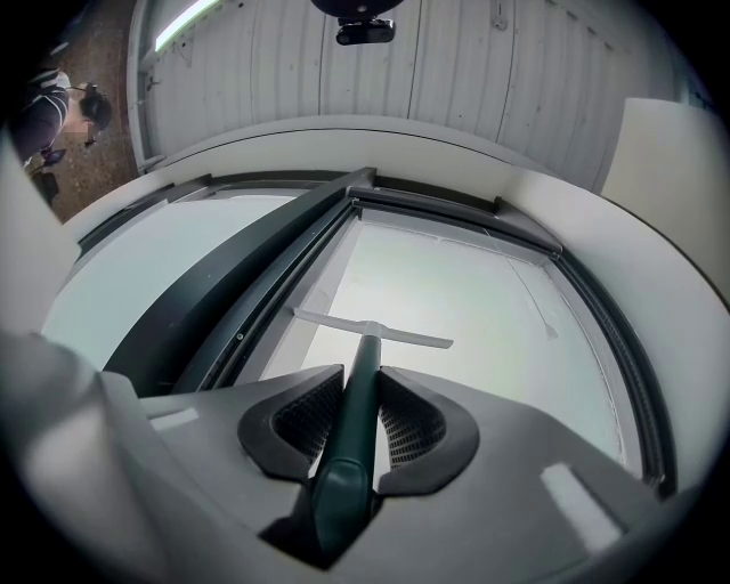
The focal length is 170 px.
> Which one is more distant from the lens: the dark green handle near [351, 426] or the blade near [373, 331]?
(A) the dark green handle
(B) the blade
B
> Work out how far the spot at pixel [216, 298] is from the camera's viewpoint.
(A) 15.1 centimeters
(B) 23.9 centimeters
A
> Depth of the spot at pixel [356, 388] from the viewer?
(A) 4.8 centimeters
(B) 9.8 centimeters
B
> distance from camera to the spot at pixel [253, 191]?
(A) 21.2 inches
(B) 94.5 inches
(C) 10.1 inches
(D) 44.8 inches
D
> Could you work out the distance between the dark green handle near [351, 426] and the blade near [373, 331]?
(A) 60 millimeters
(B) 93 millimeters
B
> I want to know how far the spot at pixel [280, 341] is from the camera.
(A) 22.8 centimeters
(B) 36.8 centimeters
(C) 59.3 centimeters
A
